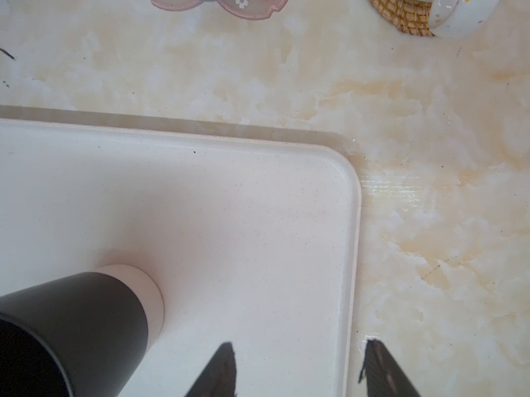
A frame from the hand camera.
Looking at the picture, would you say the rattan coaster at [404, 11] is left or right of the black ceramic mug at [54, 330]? right
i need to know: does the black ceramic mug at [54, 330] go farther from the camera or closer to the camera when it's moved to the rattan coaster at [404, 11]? farther
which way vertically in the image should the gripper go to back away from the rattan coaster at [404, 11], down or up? down
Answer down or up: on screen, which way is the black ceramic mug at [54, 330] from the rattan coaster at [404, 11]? down
